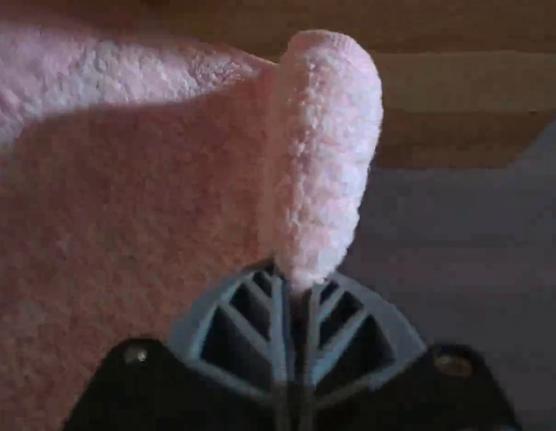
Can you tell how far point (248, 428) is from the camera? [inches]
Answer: about 2.7 in
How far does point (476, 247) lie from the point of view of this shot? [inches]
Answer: about 36.4 in
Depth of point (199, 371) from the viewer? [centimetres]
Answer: about 8.2 cm
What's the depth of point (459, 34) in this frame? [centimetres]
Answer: about 20.6 cm
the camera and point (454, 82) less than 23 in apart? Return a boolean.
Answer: true
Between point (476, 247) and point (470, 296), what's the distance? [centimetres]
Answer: about 10.2 cm
